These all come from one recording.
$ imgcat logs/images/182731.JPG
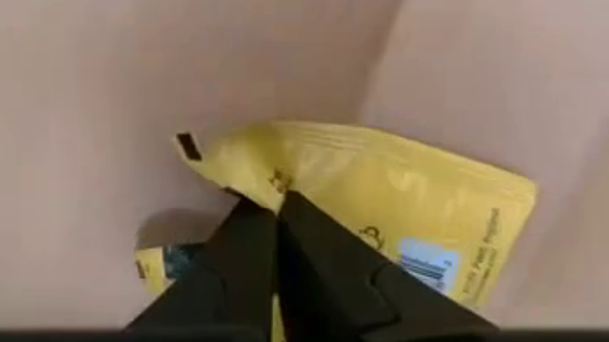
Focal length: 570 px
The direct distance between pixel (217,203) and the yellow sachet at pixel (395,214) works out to 1.4 inches.
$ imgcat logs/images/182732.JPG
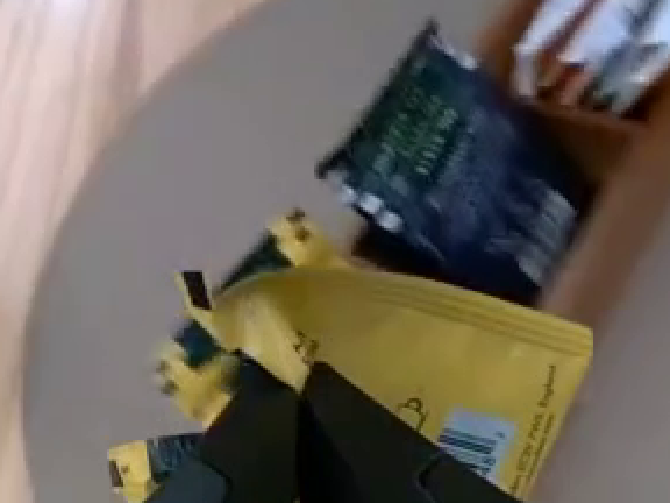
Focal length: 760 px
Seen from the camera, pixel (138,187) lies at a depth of 14.8 inches.
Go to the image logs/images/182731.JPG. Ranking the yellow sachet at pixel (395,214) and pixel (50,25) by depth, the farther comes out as the yellow sachet at pixel (395,214).
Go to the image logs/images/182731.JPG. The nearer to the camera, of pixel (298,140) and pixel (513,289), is pixel (298,140).
